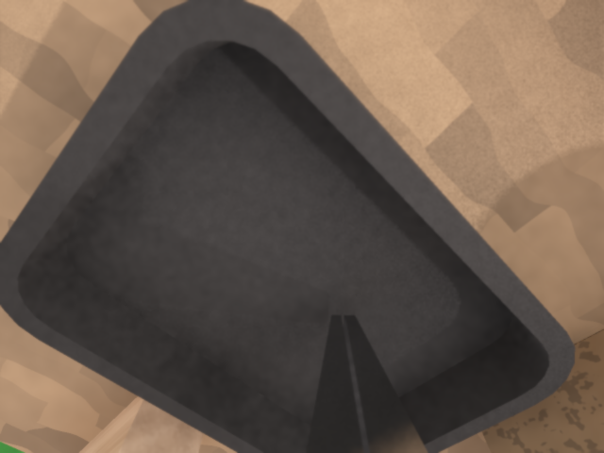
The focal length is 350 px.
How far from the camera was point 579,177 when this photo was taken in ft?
0.27

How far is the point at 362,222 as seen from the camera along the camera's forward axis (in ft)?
0.28

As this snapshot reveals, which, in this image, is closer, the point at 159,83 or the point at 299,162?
the point at 159,83

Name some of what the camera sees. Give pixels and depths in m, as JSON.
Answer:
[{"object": "tray", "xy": [262, 243], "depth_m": 0.089}]

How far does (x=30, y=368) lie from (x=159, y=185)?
87 mm

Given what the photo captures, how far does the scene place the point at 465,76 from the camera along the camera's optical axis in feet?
0.24

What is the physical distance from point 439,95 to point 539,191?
0.04 meters

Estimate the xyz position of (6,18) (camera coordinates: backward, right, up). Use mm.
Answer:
(-70, -59, 41)

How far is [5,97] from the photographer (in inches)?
3.03

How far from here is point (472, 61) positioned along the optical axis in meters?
0.07

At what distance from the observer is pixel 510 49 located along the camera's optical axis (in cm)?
7.0

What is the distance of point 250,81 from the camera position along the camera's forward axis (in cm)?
7.1

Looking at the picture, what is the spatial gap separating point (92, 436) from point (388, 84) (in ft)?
0.52

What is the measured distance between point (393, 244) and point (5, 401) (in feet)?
0.47

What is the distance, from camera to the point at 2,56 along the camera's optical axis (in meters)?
0.07

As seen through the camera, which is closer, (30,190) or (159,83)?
(159,83)

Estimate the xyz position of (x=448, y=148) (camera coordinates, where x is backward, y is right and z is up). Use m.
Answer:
(-0.080, 0.033, 0.018)
